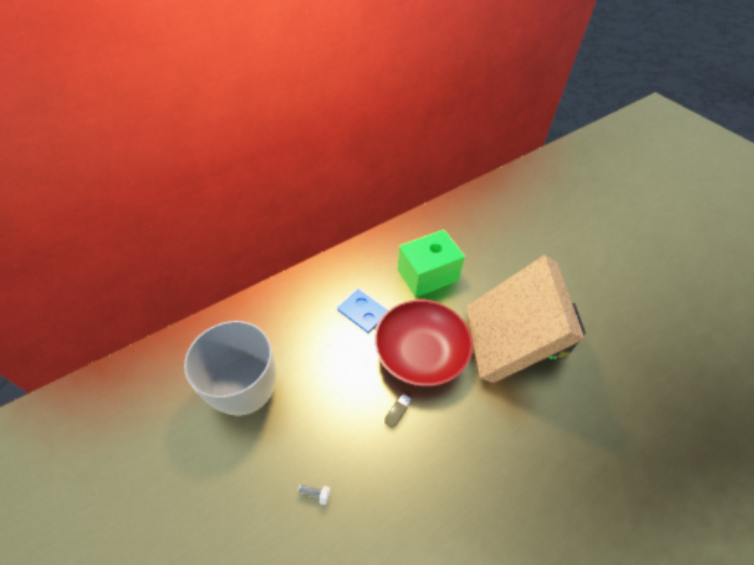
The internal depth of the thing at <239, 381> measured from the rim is 75 mm.
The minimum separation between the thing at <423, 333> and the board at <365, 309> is 17 mm.
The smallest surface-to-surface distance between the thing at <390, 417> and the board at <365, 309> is 99 mm.
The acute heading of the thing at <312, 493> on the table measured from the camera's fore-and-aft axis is 78 degrees.
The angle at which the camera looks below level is 53 degrees.
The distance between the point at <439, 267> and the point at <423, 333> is 95 mm.
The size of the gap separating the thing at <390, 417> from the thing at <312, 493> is 96 mm.
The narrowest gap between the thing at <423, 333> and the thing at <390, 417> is 16 mm.
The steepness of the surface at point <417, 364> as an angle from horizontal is 1 degree.
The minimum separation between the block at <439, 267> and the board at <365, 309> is 47 mm.
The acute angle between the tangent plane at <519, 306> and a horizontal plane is 55 degrees.
